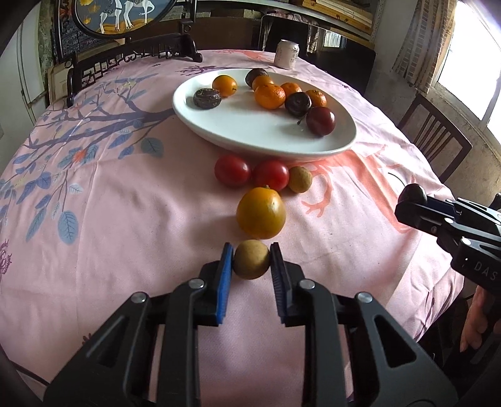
1. Answer down or up: on screen, which way is the small brown fruit at pixel 251,260 from the white plate at pixel 239,126?
Down
2. Considering only the vertical axis of the image, is the tomato at pixel 232,171 down or up from the small brown fruit at pixel 251,260?
Up
3. In the wrist camera's frame, what's the left/right, up/down and forward/back translation from the small brown fruit at pixel 251,260 to the orange at pixel 261,208?
0.7 centimetres to the right, then 3.0 centimetres up, then 1.6 centimetres forward
4. Does moving the white plate at pixel 239,126 to where the orange at pixel 261,208 is mean moving it farther from the camera or closer to the camera?
Closer
5. Does the tomato at pixel 232,171 span less than 7 centimetres in width?
Yes
